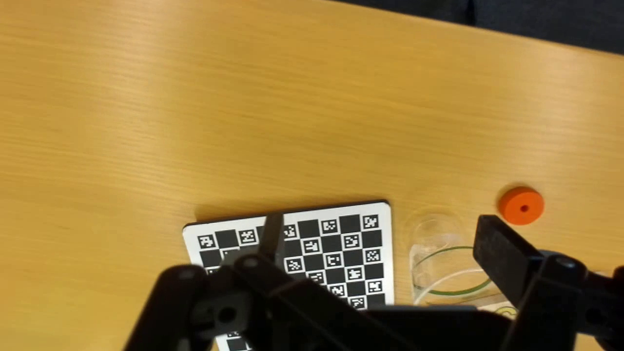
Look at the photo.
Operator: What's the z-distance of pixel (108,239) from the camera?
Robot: 14.7 in.
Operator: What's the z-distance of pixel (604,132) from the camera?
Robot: 12.1 in.
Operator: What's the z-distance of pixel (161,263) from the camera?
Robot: 15.1 in.
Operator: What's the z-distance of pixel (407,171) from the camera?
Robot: 13.0 in.
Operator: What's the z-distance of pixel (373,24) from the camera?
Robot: 11.1 in.
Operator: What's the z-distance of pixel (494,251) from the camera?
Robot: 5.6 in.
